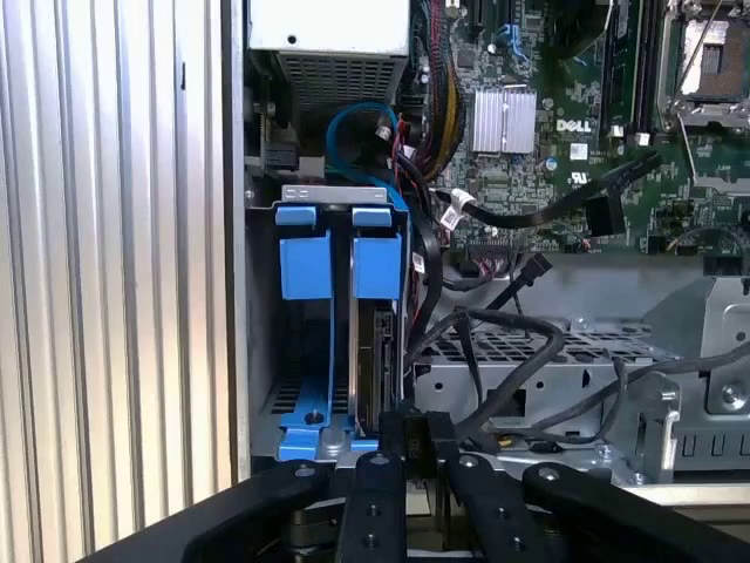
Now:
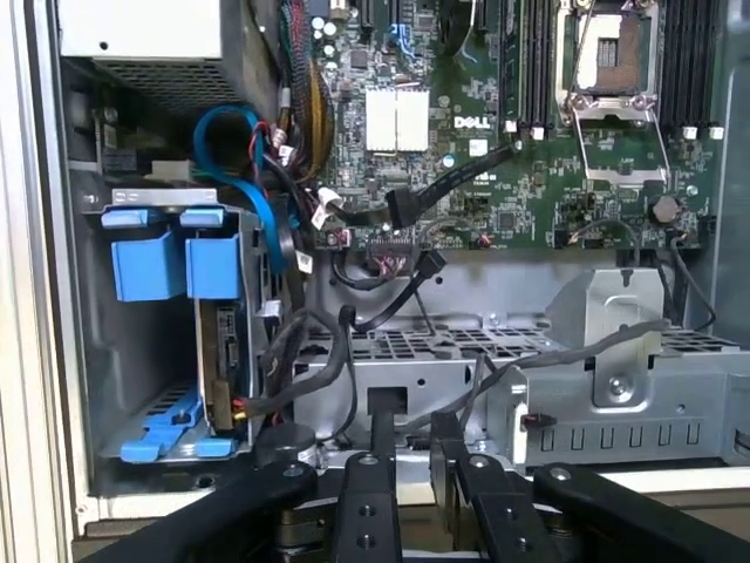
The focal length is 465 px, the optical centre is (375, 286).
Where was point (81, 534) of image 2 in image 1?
hidden
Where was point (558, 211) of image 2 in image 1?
[653, 217]
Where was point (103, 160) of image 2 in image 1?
[265, 154]
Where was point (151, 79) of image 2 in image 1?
[316, 73]
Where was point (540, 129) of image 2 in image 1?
[646, 135]
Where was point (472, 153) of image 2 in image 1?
[573, 156]
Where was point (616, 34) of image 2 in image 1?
[722, 40]
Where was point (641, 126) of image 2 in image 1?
[740, 133]
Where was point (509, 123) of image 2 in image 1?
[616, 128]
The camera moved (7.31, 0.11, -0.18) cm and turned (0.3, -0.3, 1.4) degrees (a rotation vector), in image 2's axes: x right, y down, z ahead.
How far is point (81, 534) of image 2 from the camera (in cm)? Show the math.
Match in image 1: hidden, so can't triangulate
Estimated depth ≈ 19.8 cm
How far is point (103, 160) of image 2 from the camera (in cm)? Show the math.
Match in image 1: (265, 154)
Lens distortion: small
Corrected for the turn = (265, 154) rotated by (-0.3, 0.3, -1.4) degrees = (265, 159)
Disparity in x = 265 - 103 = 162 px
Pixels from centre = 265 - 375 = -110 px
Depth = (focal length * move right - pixels from centre * move ahead) / disparity = (465 * 7.31 - (-110) * (-0.18)) / 162 = (3399.15 - 19.8) / 162 = 3379.35 / 162 = 20.9 cm
